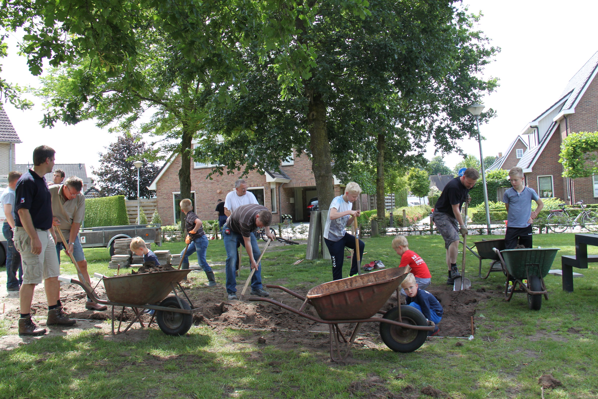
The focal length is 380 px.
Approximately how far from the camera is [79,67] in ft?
43.5

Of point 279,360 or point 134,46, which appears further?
point 134,46

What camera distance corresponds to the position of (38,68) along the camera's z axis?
4.54 meters

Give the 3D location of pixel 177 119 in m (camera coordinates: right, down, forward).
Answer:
(-5.03, -3.33, 15.62)

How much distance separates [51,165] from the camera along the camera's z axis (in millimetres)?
4449

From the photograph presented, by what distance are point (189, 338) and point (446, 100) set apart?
14.5 m

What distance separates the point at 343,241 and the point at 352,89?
5.24m

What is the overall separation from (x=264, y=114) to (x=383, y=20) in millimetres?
3902

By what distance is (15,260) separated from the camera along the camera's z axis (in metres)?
6.37

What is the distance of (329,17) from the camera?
9320 mm

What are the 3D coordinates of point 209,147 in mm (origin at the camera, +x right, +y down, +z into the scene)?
(-2798, -1609, 11711)

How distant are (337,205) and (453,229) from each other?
6.73ft

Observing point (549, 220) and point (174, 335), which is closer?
point (174, 335)

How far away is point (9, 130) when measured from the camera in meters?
22.4

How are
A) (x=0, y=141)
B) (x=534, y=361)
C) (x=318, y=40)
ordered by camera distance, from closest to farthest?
(x=534, y=361)
(x=318, y=40)
(x=0, y=141)

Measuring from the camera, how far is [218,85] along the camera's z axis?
18.4 feet

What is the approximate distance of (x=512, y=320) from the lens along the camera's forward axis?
14.3ft

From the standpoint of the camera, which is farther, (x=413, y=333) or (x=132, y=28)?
(x=132, y=28)

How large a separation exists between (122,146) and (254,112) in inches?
1251

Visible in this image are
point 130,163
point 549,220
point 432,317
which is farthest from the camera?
point 130,163

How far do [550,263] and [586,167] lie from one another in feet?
63.5

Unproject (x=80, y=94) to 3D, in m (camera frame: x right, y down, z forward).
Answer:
(-3.34, -1.60, 5.76)

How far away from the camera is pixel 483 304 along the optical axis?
5.07m
